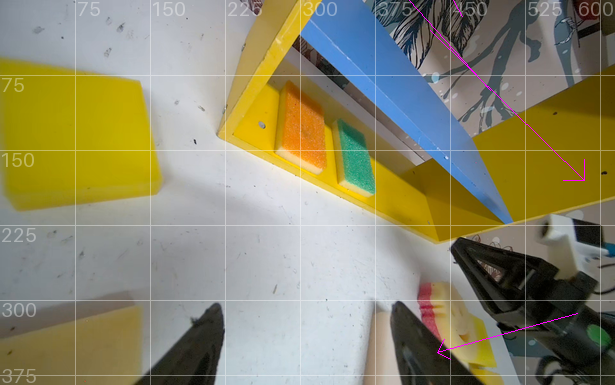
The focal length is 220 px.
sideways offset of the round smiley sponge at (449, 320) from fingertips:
Right 22 cm
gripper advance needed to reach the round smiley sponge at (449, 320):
15 cm
